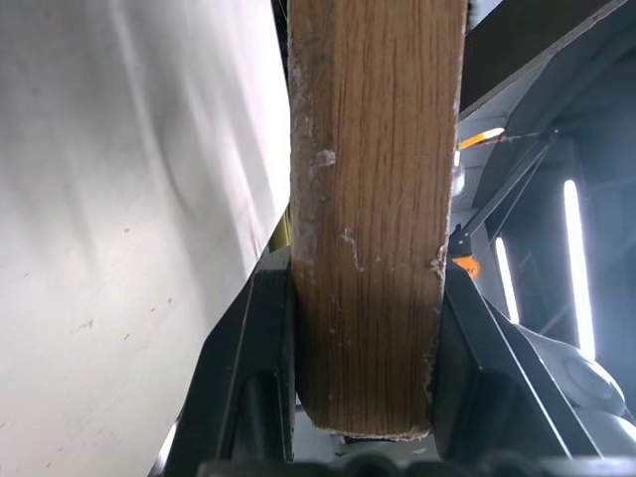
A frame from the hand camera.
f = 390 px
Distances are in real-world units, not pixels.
**How far off is the spot at (398,135) from the spot at (4,260)? A rough figure will do. Spell it out.**
fourteen centimetres

**How far off is the spot at (104,277) from the spot at (377,26)? A rough figure will do. Spell it out.**
seventeen centimetres

**How far off is the spot at (318,176) from the spot at (326,421)? A rough figure will do. Spell it out.**
five centimetres

**Is the spot at (377,26) nearer the camera than the spot at (4,260), or is it the reverse?**
the spot at (377,26)

**In this image, is the spot at (398,135) over 3.9 centimetres away from the camera? (Y/N)**
Y

**distance from camera to the spot at (318,176)? A rough figure will do. Spell it out.**
seven centimetres

**If I'm looking through this camera, how far away is the spot at (104,277)? A rough figure will do. Spell it out.**
eighteen centimetres

**In this picture, how far from the camera is the spot at (373,324)? A rough figure will do. Spell it out.**
seven centimetres

